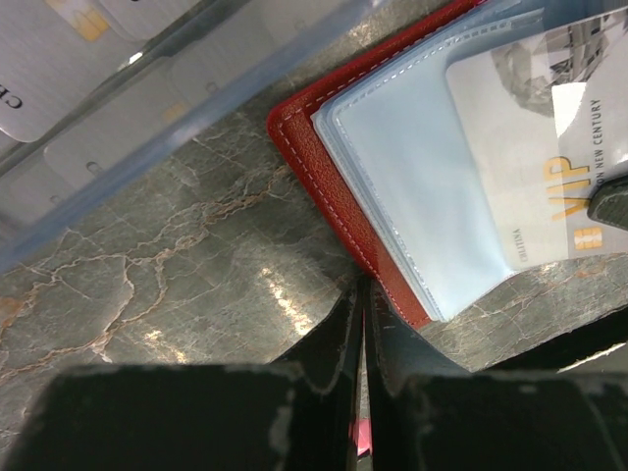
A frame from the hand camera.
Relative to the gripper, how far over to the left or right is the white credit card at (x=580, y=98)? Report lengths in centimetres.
Lining my fingers up with the white credit card at (x=580, y=98) takes a sideways move of 5.5 centimetres right.
